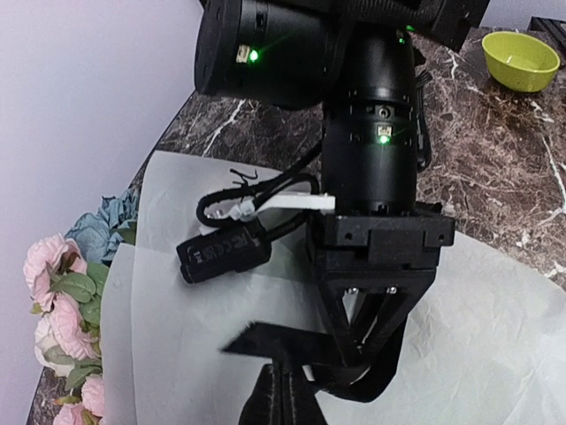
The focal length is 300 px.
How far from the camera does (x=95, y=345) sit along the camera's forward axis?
8.99 inches

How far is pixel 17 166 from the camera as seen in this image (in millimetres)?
311

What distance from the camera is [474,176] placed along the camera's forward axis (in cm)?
26.0

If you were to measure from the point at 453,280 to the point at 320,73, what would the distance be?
0.178 m

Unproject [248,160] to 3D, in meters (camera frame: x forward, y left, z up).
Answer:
(0.388, 0.034, 0.068)

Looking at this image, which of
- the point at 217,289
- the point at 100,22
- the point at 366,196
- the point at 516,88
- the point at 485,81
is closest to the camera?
the point at 366,196

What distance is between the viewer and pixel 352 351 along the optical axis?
16.0cm

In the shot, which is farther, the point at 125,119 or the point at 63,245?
the point at 125,119

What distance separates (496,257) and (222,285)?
0.216m

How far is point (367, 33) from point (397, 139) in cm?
5.7

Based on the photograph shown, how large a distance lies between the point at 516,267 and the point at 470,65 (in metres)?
0.326

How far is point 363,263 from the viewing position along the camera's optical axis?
0.139 m

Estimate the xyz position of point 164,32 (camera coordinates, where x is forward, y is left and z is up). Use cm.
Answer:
(52.2, 23.1, 37.5)

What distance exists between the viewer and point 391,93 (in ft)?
0.440

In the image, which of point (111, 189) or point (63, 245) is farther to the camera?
point (111, 189)

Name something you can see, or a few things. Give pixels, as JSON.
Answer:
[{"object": "black ribbon", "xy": [261, 338]}]

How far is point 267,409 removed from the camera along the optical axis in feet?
0.215

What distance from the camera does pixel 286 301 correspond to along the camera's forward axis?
0.202 meters
